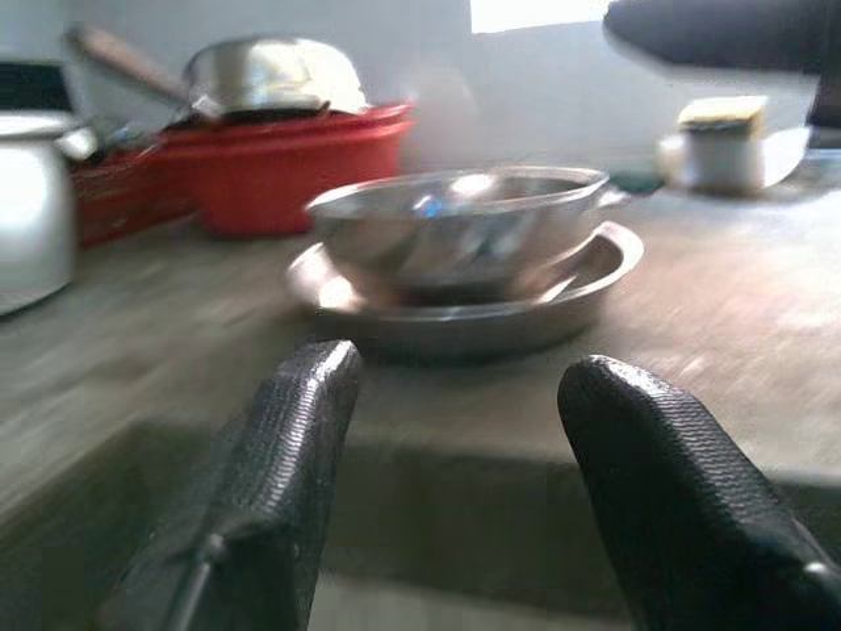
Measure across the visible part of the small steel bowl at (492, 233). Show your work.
Physical size ≈ 12.8 cm
Edge pixels: (327, 249), (595, 224)
Size in pixels = sqrt((595 - 327)^2 + (249 - 224)^2) = 269 px
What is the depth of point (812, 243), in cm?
36.3
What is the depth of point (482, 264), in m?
0.224
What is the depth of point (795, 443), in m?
0.170
